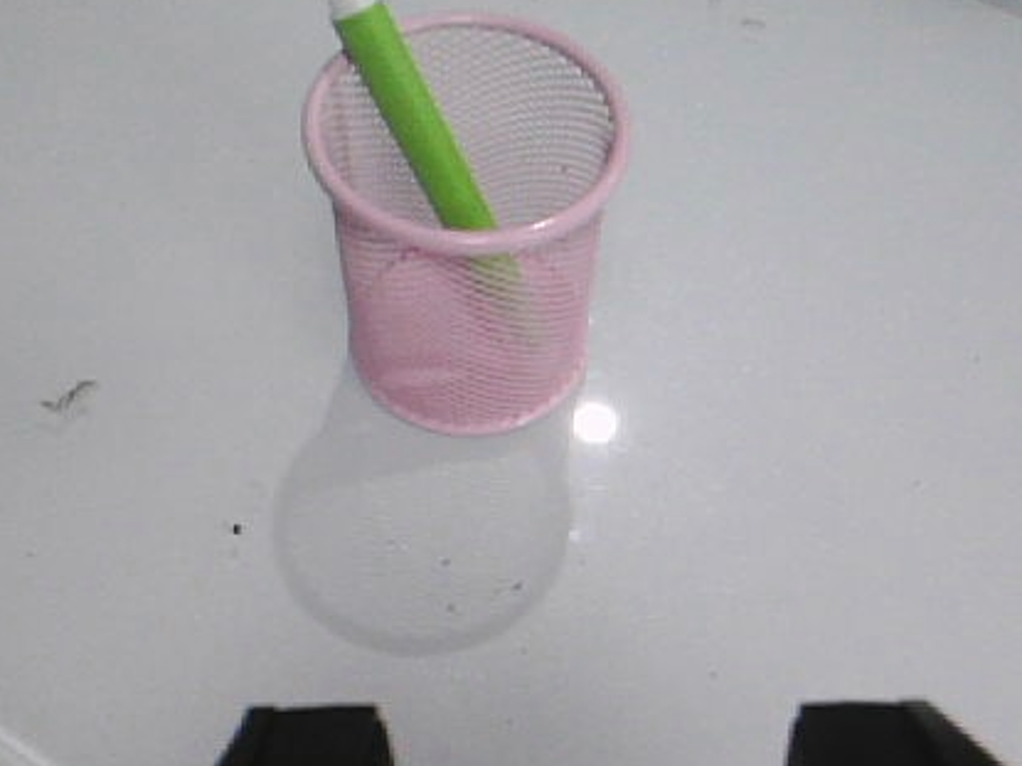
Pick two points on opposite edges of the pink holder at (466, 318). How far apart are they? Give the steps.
Actual size: about 12.4 cm
Edges: (440, 18), (529, 419)
Size in the image = sqrt((529 - 440)^2 + (419 - 18)^2) = 411 px
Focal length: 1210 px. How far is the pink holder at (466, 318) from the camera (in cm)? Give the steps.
Distance from the camera = focal length * actual size / size in the image = 1210 * 12.4 / 411 = 36.5 cm
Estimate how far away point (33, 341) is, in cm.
40.4
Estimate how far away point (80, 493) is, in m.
0.377
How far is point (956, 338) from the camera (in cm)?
42.9
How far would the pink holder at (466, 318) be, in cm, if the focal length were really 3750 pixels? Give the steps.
Distance from the camera = focal length * actual size / size in the image = 3750 * 12.4 / 411 = 113.1 cm
